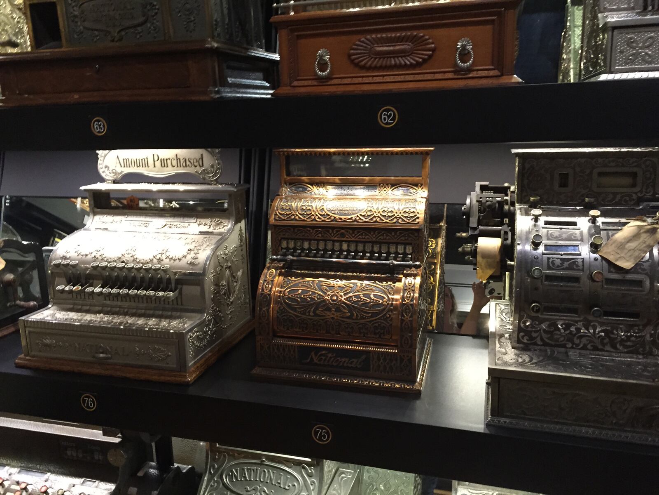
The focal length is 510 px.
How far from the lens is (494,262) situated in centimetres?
146

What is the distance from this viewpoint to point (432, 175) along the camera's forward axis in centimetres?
196

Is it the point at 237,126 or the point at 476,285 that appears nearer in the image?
the point at 237,126

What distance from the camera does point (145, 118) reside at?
4.64ft

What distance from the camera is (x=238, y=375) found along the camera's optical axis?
1662 mm

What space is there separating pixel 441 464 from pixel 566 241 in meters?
0.69

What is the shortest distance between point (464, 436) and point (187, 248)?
3.39 ft

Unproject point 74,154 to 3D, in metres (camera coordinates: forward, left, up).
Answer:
(2.41, 1.20, 0.44)

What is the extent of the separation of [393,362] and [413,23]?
947 mm

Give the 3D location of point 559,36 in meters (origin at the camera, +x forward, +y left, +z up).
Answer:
(1.69, -0.76, 0.69)

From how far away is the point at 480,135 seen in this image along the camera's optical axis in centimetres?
120

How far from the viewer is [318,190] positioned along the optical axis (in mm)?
1754

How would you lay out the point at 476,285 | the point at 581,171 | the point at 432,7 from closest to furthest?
the point at 432,7 → the point at 581,171 → the point at 476,285

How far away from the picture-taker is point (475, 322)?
194 cm

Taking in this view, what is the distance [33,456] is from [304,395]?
4.36 ft

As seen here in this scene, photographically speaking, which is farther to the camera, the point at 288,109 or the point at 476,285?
the point at 476,285

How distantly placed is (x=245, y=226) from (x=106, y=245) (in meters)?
0.49

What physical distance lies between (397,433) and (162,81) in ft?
3.87

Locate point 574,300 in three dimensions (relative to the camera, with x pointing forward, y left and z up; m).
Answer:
(1.35, -0.65, -0.14)

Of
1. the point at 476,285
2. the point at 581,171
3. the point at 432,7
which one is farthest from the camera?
the point at 476,285

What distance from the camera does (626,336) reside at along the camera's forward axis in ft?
4.38

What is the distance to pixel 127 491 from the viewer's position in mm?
1910

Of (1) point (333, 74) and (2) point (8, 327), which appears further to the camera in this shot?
(2) point (8, 327)
